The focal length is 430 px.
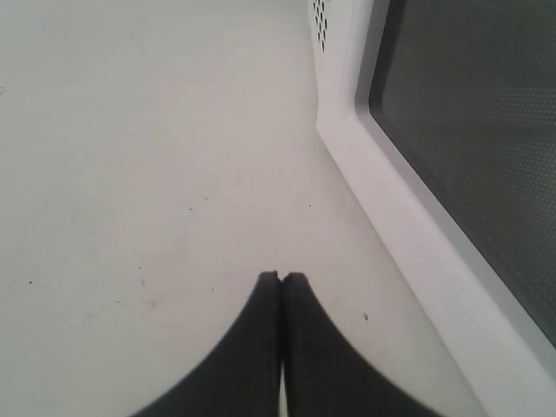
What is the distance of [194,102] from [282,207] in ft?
0.552

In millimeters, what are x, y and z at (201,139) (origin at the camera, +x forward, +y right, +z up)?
(380, -66, 44)

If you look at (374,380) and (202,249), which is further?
(202,249)

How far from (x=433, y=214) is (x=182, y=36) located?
42.9 centimetres

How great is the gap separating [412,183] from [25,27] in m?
0.529

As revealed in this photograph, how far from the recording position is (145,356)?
0.229 meters

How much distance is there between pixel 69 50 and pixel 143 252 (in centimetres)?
32.8

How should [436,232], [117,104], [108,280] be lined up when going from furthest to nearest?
1. [117,104]
2. [108,280]
3. [436,232]

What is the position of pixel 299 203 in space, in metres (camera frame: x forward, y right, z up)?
(0.325, 0.017, -0.011)

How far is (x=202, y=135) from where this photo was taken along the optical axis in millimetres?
385

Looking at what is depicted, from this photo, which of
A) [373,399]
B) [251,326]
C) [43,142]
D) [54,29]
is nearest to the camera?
[373,399]

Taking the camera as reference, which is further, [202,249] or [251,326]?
[202,249]

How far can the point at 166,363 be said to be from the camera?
0.226m

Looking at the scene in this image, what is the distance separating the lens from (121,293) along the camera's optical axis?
25.8 cm

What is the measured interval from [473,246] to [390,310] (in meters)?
0.074

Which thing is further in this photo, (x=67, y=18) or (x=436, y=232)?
(x=67, y=18)

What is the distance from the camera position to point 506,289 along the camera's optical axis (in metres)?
0.189

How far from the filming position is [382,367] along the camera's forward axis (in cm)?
23.2

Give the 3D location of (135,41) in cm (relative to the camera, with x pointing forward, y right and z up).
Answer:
(52.2, -17.0, 17.9)

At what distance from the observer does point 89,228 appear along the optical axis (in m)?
0.295

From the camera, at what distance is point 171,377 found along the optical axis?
22.1cm

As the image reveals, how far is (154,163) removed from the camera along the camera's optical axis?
35.1 cm

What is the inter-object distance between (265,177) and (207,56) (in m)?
0.226
